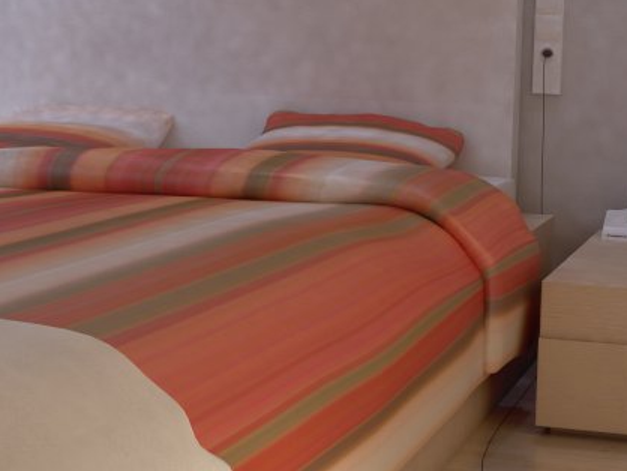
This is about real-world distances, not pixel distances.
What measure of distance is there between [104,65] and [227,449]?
263 cm

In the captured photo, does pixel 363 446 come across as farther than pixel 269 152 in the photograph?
No

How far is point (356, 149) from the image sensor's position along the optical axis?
3.34m

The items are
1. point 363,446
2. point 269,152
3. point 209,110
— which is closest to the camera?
point 363,446

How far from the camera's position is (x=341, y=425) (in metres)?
1.74

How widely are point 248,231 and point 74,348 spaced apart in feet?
2.69

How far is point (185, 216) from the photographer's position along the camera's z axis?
91.5 inches

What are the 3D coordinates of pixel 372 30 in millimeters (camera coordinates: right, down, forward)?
(162, -558, 3632)

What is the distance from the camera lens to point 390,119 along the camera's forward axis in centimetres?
358

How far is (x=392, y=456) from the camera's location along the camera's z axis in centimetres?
197

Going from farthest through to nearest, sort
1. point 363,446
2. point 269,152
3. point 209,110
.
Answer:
point 209,110
point 269,152
point 363,446

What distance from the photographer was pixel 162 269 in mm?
1845

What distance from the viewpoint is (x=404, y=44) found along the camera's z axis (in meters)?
3.60

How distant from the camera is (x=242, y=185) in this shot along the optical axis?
8.90ft

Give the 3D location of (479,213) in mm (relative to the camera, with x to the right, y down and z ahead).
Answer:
(333, -44, 2657)

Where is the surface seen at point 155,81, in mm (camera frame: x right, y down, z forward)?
(-446, -439, 3878)

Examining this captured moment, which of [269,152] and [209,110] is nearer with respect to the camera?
[269,152]

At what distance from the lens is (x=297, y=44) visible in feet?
12.2

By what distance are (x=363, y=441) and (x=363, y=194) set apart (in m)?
0.90

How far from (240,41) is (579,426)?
1.60 meters

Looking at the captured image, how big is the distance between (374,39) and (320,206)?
1126mm

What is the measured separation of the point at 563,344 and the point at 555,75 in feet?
3.58

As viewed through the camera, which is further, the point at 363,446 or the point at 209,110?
the point at 209,110
